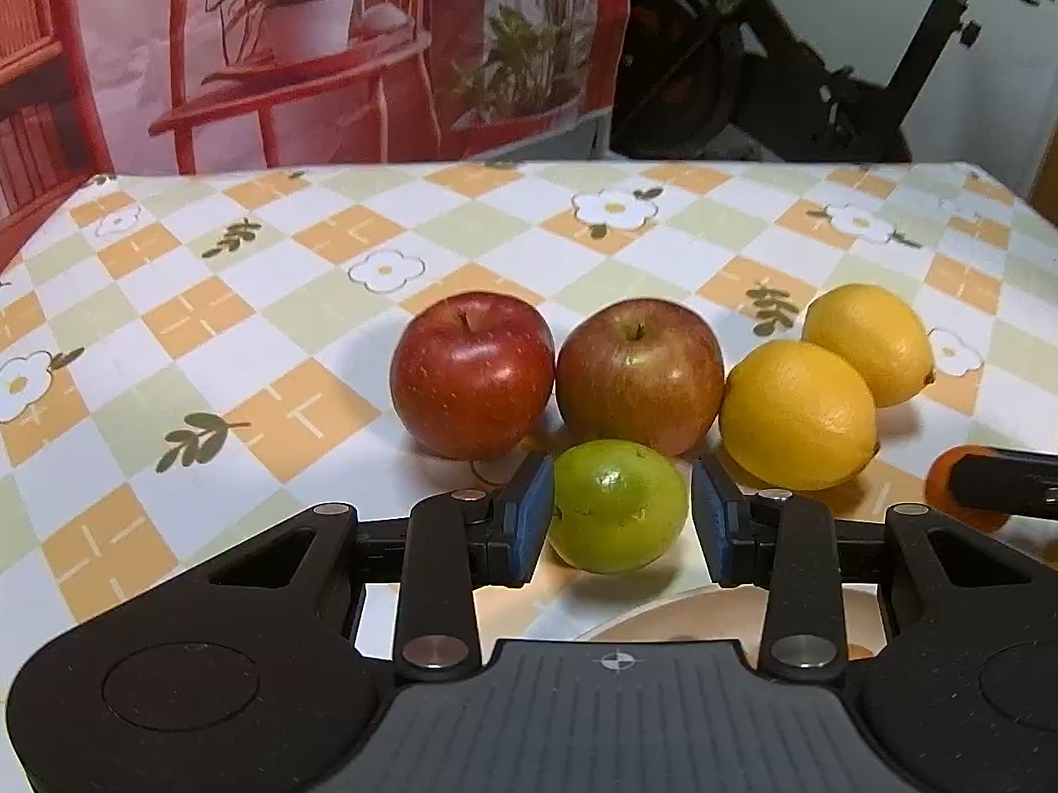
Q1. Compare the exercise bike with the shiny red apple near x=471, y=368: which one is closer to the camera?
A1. The shiny red apple

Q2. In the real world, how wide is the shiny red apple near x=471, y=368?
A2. 0.059 meters

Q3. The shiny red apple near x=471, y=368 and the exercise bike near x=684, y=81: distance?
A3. 1.255 meters

